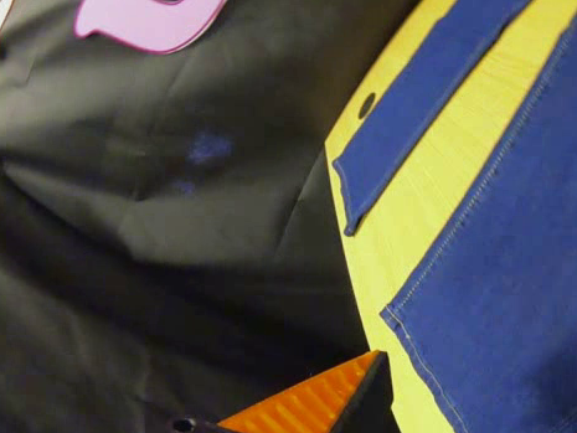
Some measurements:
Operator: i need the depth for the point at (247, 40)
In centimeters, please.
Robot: 60.8
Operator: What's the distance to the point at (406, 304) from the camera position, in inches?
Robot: 12.4
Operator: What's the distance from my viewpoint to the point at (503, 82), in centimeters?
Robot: 28.8
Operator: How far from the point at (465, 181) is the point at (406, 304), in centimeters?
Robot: 12.8
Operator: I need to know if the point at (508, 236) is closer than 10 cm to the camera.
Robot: No.
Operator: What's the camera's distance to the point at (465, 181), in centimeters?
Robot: 29.6
